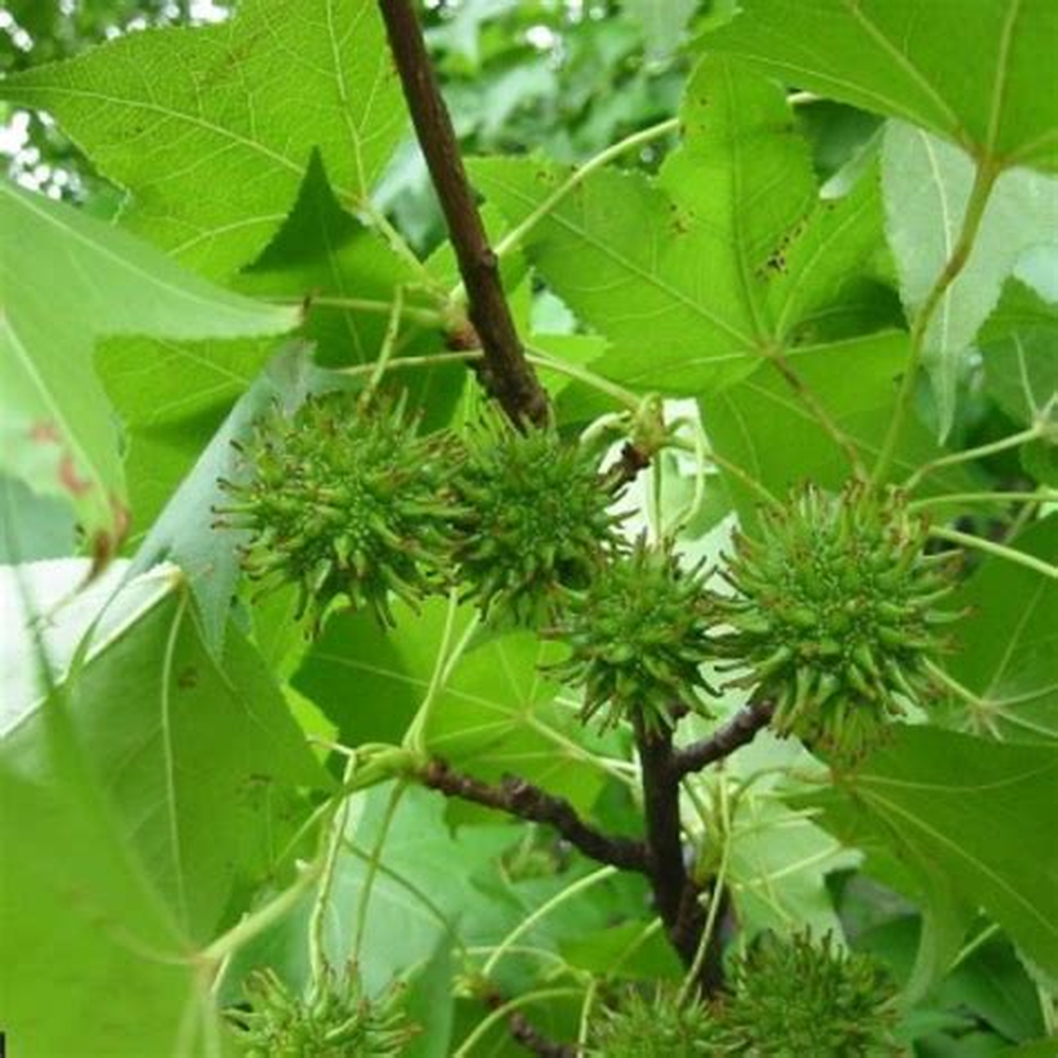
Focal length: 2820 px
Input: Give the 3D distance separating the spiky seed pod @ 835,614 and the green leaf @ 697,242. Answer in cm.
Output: 7.7 cm.
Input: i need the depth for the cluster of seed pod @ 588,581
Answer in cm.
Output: 37.9 cm.
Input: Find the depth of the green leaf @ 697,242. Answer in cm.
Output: 41.5 cm.
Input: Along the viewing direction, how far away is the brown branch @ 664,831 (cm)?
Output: 41.2 cm.
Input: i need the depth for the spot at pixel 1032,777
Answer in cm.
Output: 37.7 cm.
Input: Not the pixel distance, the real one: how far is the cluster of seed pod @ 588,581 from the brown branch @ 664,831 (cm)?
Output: 5.1 cm.
